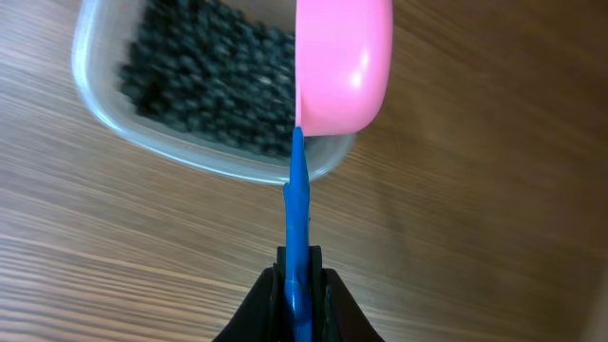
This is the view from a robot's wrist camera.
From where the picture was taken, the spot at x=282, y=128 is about 22 cm away.
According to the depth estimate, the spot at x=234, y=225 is 26 cm from the camera.
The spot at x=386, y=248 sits 29 cm from the camera.
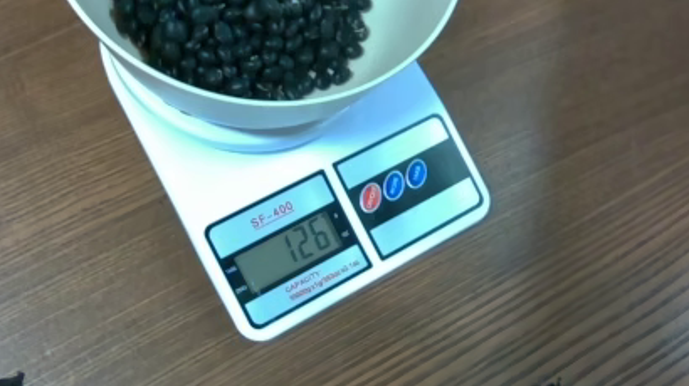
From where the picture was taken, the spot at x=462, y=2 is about 35 cm away.
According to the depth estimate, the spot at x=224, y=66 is 25 cm from the camera.
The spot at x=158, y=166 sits 26 cm from the camera.
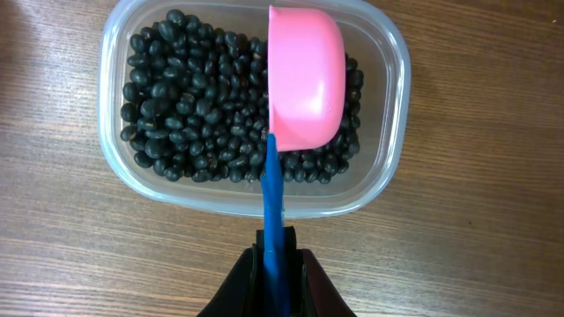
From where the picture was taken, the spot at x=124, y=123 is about 15 cm away.
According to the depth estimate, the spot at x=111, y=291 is 23 cm from the camera.
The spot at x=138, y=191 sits 15 cm from the camera.
